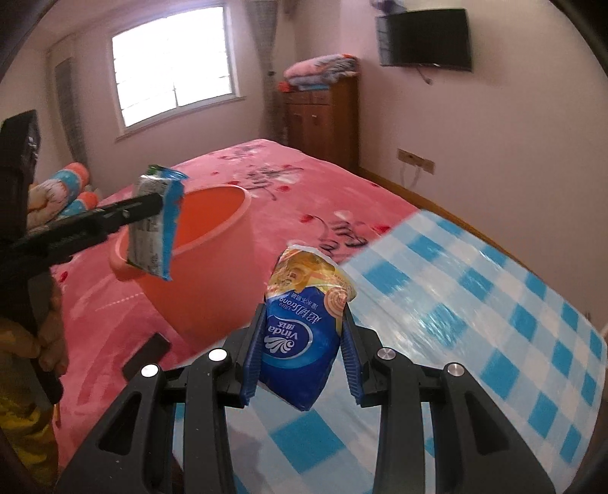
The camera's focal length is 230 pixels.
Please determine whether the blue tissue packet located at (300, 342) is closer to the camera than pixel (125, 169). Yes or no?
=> Yes
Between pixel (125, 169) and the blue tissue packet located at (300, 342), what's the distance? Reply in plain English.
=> 2.87 meters
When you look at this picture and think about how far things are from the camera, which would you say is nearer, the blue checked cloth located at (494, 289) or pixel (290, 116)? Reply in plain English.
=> the blue checked cloth located at (494, 289)
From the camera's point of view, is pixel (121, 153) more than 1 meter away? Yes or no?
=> Yes
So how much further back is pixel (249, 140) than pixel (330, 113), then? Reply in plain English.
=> It's 0.84 meters deeper.
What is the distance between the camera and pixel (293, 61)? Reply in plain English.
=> Approximately 2.14 meters.
